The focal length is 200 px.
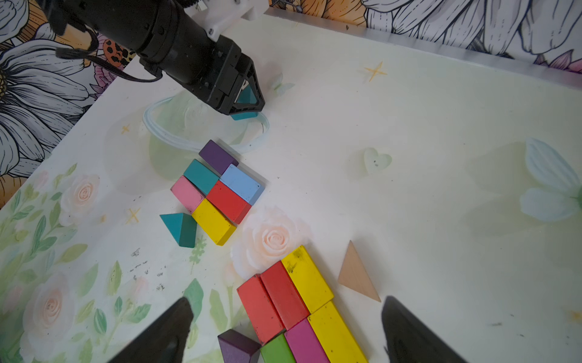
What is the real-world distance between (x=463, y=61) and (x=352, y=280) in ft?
0.995

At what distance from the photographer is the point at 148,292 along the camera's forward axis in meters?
0.279

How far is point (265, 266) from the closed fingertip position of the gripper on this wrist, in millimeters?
160

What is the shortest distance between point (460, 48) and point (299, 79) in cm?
22.4

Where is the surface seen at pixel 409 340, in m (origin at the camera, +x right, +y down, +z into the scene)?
(0.045, 0.051, 0.074)

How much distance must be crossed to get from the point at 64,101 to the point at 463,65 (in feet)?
2.504

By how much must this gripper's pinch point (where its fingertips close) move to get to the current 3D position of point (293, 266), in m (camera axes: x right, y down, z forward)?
(0.008, 0.028, 0.131)

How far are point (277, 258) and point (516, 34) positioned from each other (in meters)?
0.393

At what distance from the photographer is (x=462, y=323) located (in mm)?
188

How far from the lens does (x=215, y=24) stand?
21.8 cm

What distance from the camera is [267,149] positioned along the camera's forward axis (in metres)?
0.301

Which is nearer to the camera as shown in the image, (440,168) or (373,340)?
(373,340)

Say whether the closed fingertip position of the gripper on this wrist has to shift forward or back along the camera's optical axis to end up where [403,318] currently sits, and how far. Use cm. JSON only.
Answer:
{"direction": "back", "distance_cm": 1.7}

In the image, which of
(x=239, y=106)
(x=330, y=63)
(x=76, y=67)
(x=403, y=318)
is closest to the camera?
(x=403, y=318)

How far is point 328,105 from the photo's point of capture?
11.77 inches

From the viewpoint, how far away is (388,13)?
315mm

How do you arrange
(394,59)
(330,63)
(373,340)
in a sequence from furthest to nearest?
(330,63) → (394,59) → (373,340)

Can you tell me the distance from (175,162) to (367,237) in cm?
31.1

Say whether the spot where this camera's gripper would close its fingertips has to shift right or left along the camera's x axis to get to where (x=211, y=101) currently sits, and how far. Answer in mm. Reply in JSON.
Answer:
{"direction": "left", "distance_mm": 84}

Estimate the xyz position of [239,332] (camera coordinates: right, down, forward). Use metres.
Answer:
(-0.053, 0.152, 0.233)

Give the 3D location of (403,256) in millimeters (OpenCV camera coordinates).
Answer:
(125, 66, 216)

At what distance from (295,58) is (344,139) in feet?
0.566

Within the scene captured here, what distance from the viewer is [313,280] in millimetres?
216

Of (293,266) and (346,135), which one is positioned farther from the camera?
(346,135)

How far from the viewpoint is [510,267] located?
19.2cm

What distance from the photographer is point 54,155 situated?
440 mm

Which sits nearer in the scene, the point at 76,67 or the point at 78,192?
the point at 78,192
